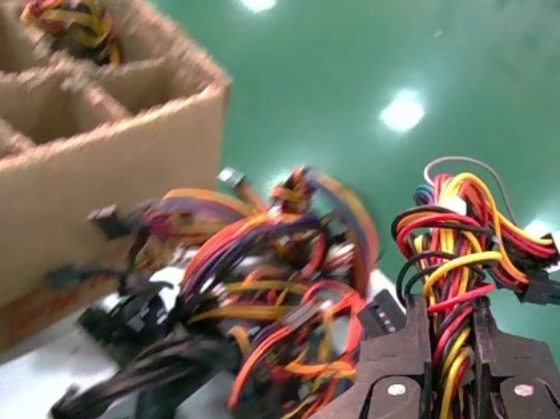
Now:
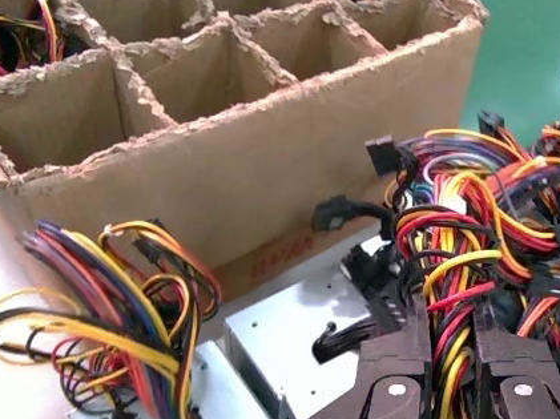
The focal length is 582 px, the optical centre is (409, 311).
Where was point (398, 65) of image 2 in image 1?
[140, 131]
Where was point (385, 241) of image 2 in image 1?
[119, 297]
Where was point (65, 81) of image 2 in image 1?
out of view
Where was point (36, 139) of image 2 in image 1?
out of view
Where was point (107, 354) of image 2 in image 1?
out of view
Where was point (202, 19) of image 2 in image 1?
out of view
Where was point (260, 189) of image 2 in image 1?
out of view
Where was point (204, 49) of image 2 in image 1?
out of view
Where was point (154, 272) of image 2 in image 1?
out of view
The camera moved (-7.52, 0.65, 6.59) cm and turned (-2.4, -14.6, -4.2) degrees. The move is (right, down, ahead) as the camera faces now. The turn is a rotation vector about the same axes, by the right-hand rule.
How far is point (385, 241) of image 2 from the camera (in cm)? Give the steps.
Match in image 1: (119, 297)
Lens distortion: small
With the camera's turn undone = (119, 297) rotated by (2.4, 14.6, 4.2) degrees = (288, 260)
Parallax in x = 288 - 385 = -97 px
Pixels from centre = 288 - 409 = -121 px
Depth = (focal length * move right - pixels from centre * move ahead) / parallax = (582 * (-7.52) - (-121) * 6.59) / (-97) = (-4376.64 - (-797.39)) / (-97) = -3579.25 / (-97) = 36.9 cm
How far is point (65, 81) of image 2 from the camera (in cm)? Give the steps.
Match in image 1: out of view, so can't triangulate
Estimated depth ~ 37.4 cm
